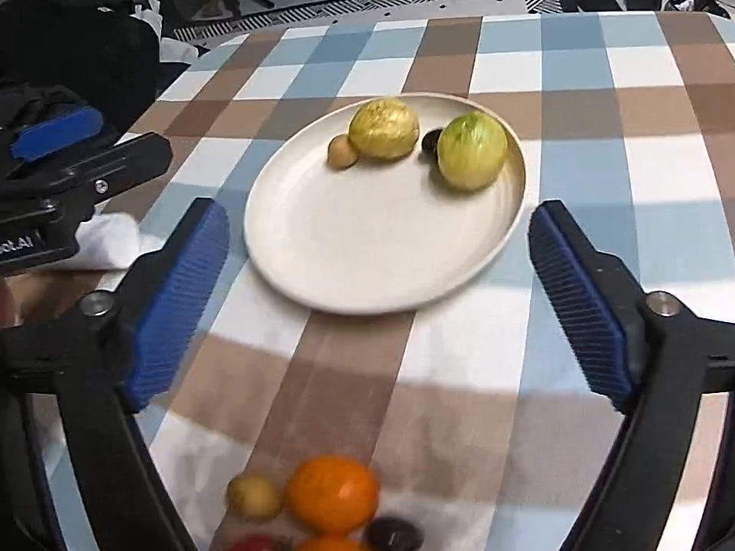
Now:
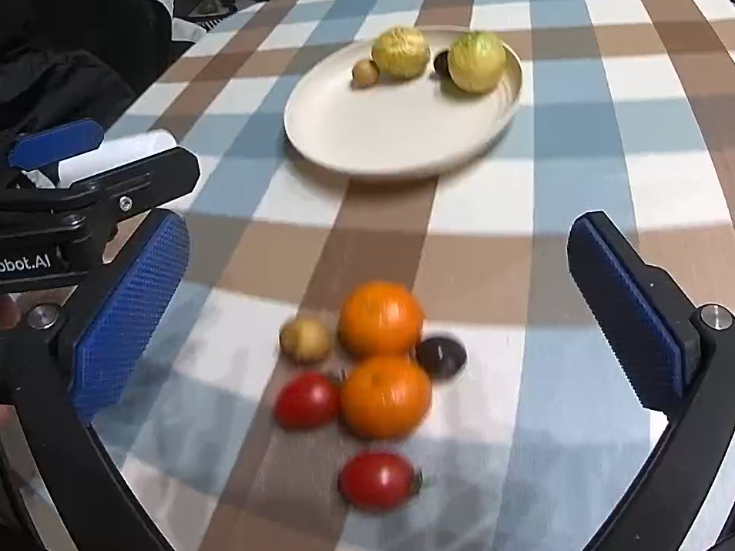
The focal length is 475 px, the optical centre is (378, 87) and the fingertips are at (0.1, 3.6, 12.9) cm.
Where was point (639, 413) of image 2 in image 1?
out of view
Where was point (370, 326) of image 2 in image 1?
[317, 507]
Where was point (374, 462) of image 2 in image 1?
out of view
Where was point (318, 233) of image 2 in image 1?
[277, 362]
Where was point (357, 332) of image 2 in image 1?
[304, 509]
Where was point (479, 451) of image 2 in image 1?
out of view
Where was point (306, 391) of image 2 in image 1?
out of view
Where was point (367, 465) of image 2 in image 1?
out of view
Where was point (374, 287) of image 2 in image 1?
[325, 462]
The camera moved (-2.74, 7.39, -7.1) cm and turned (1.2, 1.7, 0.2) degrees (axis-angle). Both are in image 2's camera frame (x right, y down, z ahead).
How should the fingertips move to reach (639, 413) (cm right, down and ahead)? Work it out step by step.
Same point in image 1: out of view, so can't triangulate
Estimated depth: about 16.2 cm
Right of the camera: about 12.6 cm
Down from the camera: about 15.7 cm
Offset = (right, down, depth) - fingertips = (12.6, 15.7, 16.2) - (0.1, 3.6, 12.9) = (12.5, 12.1, 3.3) cm
Would closing now pinch that exact spot? no
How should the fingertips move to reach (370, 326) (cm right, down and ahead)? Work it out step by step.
Same point in image 1: (317, 507)
Lens distortion: too large to triangulate
Estimated depth: about 21.3 cm
Right of the camera: about -0.4 cm
Down from the camera: about 11.8 cm
Offset = (right, down, depth) - fingertips = (-0.4, 11.8, 21.3) - (0.1, 3.6, 12.9) = (-0.5, 8.2, 8.4) cm
Would closing now pinch that exact spot? no
